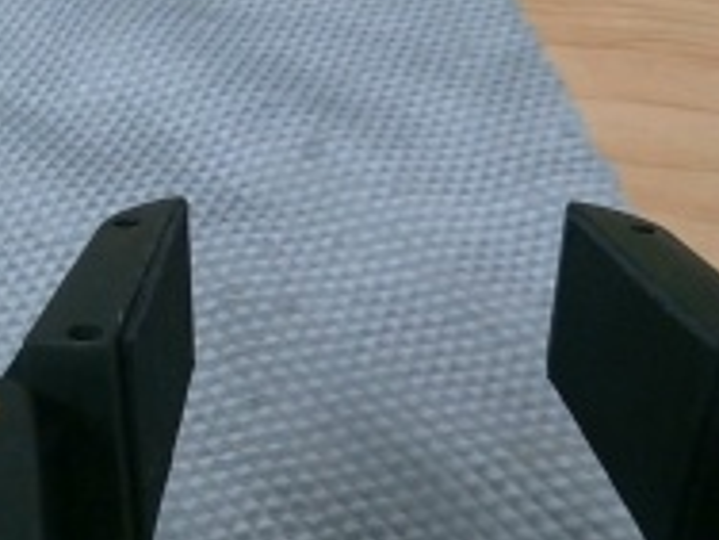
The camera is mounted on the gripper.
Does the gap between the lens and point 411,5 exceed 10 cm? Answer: Yes.
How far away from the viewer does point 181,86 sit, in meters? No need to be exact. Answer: 0.17 m.
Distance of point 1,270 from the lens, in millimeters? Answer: 143 mm.
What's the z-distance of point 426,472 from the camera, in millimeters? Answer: 130 mm.
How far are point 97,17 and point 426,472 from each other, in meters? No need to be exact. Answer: 0.12 m.
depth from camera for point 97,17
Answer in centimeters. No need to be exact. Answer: 18 cm.
